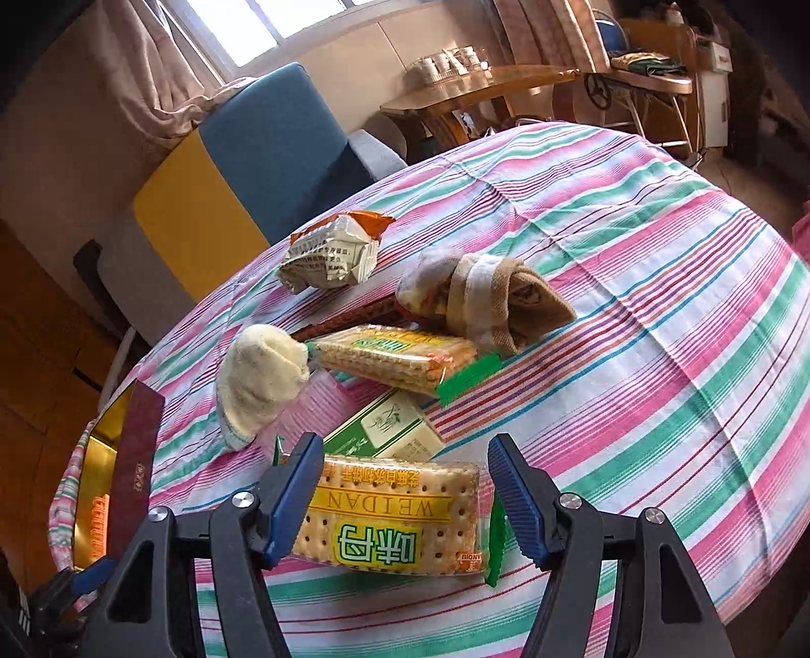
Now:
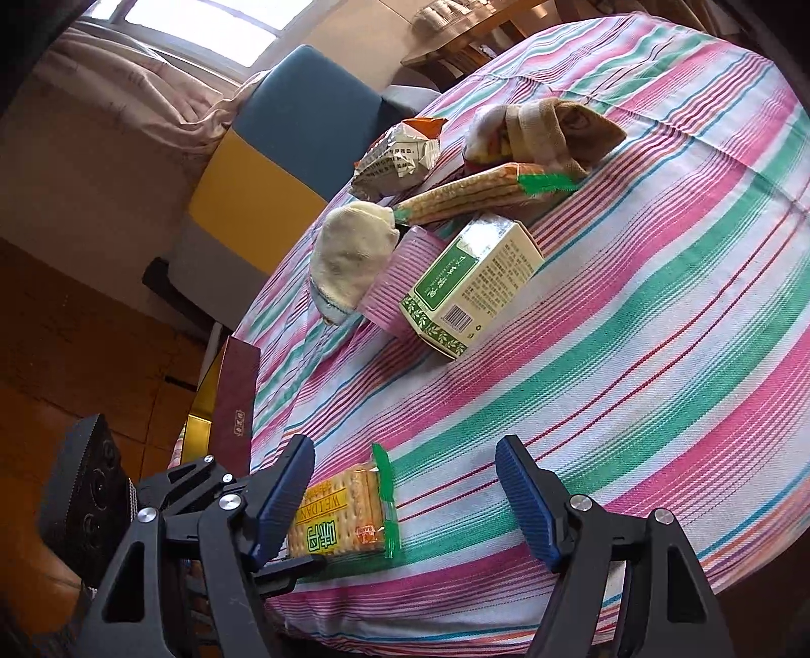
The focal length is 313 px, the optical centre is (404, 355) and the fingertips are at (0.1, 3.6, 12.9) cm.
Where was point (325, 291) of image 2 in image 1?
[229, 418]
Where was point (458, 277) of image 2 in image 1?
[356, 459]
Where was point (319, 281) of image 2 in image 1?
[224, 403]
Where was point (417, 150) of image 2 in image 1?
[354, 254]
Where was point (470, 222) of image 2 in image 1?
[381, 398]
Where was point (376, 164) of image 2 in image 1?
[308, 258]
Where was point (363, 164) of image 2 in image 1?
[296, 249]
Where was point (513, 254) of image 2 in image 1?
[414, 448]
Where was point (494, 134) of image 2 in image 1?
[434, 290]
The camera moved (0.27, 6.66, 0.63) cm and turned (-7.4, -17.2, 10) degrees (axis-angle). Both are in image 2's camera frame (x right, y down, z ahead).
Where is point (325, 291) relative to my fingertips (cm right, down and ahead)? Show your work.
In image 1: (229, 418)
Lens distortion: too large to triangulate
Depth by eye ≈ 18.3 cm
Right of the camera ≈ -4.8 cm
Down from the camera ≈ -3.9 cm
Offset = (right, down, depth) - fingertips = (-4.8, -3.9, 18.3) - (0.1, 3.6, 12.9) = (-4.9, -7.5, 5.4) cm
Between the fingers? no
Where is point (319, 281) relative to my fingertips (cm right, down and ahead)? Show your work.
In image 1: (224, 403)
Lens distortion: too large to triangulate
Depth by eye ≈ 18.8 cm
Right of the camera ≈ -5.4 cm
Down from the camera ≈ -4.7 cm
Offset = (right, down, depth) - fingertips = (-5.4, -4.7, 18.8) - (0.1, 3.6, 12.9) = (-5.5, -8.3, 5.9) cm
Between the fingers? no
